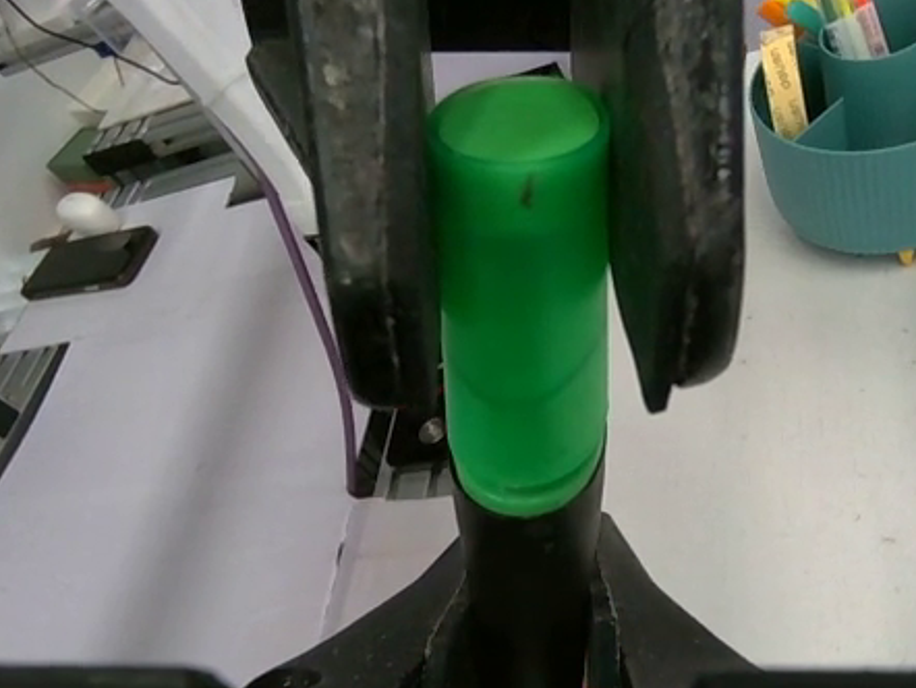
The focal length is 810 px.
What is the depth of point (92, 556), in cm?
59.8
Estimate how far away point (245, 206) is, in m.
0.809
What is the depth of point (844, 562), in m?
0.402
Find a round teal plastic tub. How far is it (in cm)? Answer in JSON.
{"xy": [904, 156], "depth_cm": 41.7}
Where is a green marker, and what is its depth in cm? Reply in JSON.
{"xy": [519, 146], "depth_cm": 6.3}
